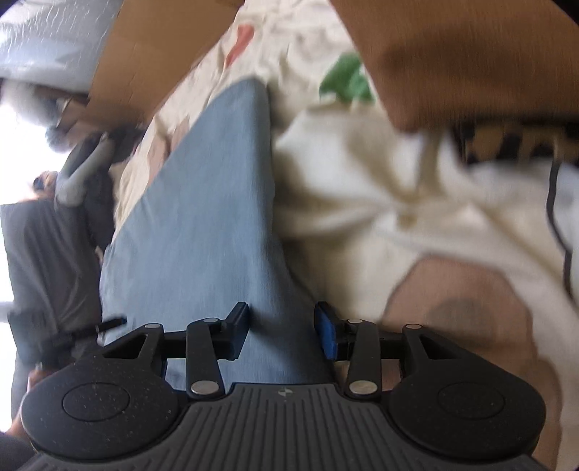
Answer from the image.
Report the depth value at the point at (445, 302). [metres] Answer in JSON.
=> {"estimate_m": 0.104}
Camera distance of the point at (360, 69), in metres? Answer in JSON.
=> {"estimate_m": 0.148}
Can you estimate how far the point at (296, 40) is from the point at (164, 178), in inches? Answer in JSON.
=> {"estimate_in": 8.7}
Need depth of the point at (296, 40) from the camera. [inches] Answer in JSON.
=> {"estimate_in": 8.3}
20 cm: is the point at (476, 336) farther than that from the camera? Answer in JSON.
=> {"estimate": false}
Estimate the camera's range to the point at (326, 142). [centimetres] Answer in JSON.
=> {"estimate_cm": 14.5}
